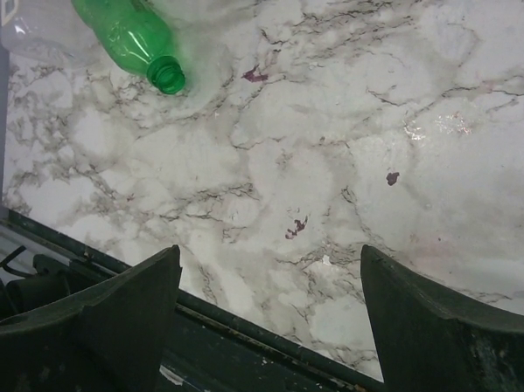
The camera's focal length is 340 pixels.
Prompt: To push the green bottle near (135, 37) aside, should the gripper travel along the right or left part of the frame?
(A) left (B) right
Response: (A) left

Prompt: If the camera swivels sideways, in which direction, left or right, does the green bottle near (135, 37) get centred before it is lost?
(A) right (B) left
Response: (B) left

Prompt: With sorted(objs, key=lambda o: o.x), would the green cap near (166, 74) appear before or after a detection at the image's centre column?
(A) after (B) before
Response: (B) before

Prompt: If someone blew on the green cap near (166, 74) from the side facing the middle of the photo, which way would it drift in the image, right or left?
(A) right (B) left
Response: (B) left

